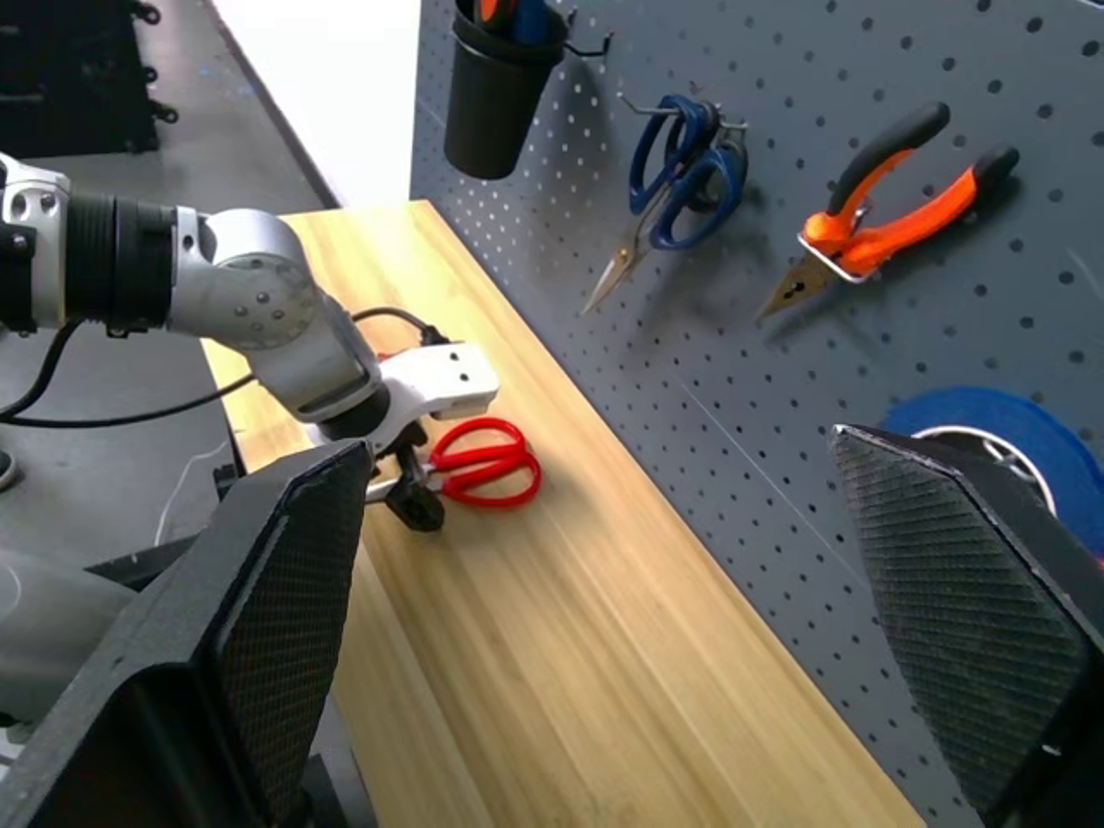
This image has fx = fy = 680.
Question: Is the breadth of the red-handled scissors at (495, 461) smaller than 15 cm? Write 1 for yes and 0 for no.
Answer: 1

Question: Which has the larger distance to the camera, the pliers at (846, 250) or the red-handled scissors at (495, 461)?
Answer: red-handled scissors

